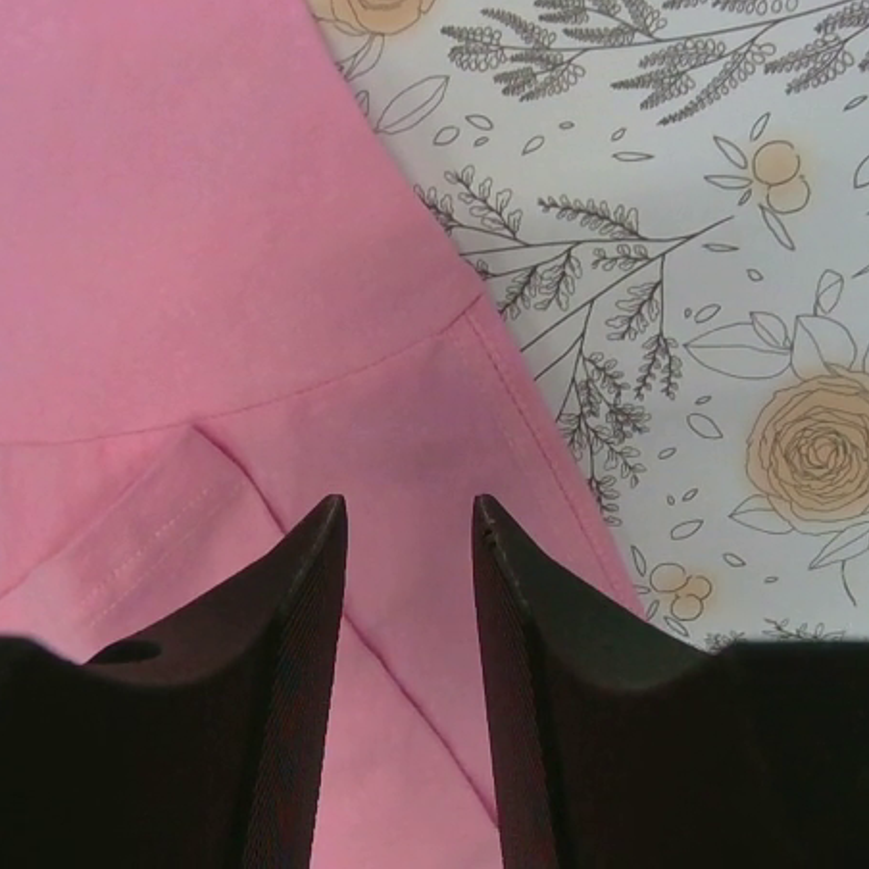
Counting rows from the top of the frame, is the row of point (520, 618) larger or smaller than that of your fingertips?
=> larger
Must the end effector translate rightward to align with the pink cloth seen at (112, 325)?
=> nope
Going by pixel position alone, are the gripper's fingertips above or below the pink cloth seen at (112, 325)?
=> below
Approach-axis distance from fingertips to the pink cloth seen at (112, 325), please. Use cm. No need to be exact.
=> approx. 7 centimeters
